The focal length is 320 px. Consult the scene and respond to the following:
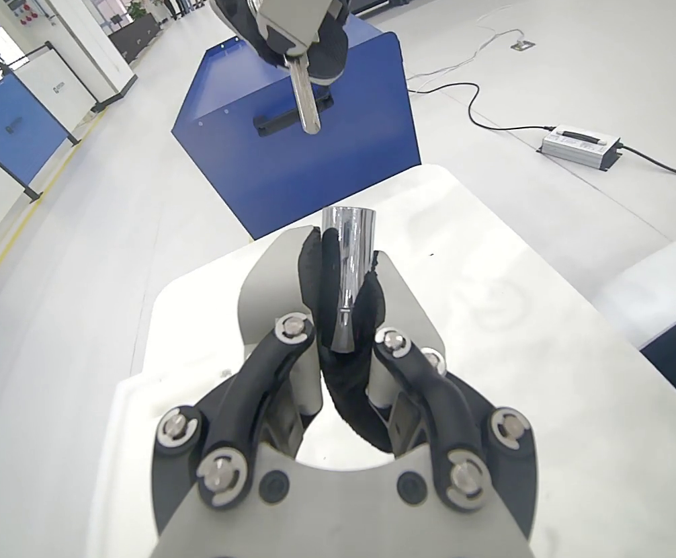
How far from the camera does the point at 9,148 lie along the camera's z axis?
3260 millimetres

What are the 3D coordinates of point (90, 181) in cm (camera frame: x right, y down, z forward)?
(-247.9, -96.6, 313.0)

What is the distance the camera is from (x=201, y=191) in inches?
85.12

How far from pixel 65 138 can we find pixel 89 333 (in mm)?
4043

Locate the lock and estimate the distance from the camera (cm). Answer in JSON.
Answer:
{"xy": [350, 262], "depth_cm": 11.0}

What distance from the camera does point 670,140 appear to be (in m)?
1.160

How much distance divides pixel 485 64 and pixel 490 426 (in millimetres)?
2625

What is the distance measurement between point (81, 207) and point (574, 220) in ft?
11.794

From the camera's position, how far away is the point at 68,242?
2.443 meters

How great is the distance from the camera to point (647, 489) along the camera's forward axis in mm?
239

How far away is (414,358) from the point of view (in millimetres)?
86

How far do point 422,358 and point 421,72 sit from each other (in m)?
2.740

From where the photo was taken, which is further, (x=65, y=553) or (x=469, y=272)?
(x=65, y=553)

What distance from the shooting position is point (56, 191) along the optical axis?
11.111 feet

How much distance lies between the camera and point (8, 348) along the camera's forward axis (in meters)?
1.838

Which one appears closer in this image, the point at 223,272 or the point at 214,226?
the point at 223,272

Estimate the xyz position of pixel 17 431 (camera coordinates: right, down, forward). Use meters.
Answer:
(-1.432, 0.687, 1.391)

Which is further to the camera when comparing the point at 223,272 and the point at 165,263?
the point at 165,263

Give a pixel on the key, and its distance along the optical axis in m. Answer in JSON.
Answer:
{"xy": [304, 95], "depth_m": 0.127}
